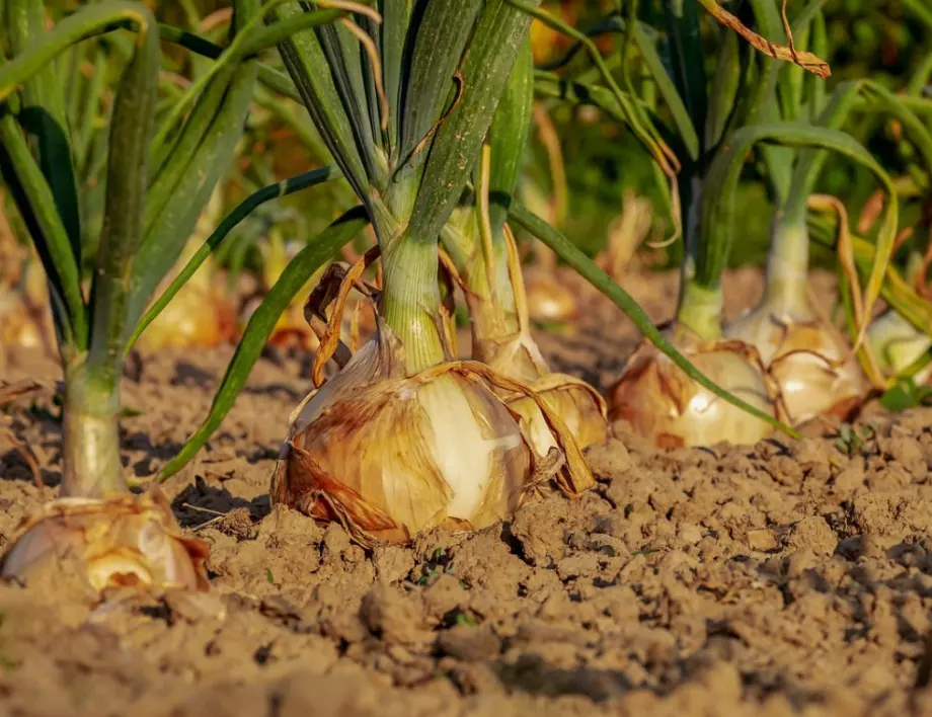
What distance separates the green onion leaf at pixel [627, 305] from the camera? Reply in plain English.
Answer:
I'd say 71.5 cm.
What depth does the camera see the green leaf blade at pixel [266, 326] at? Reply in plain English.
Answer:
Looks like 67.0 cm.
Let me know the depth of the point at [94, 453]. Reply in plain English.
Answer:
Roughly 59.0 cm from the viewpoint.
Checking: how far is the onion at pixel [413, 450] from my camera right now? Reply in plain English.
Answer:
About 64.1 cm.
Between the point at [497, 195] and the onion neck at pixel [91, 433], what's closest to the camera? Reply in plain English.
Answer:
Pretty sure it's the onion neck at pixel [91, 433].
